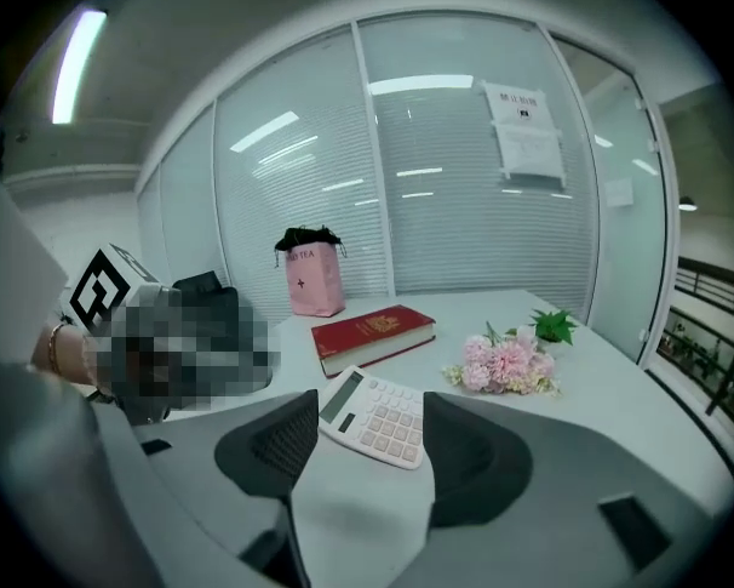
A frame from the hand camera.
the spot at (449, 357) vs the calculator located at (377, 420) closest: The calculator located at (377, 420).
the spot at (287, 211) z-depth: 88.0 centimetres.
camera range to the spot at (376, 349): 36.8 centimetres.
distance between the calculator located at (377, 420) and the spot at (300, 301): 58.3 centimetres.
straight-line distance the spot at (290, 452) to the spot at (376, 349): 31.7 centimetres.
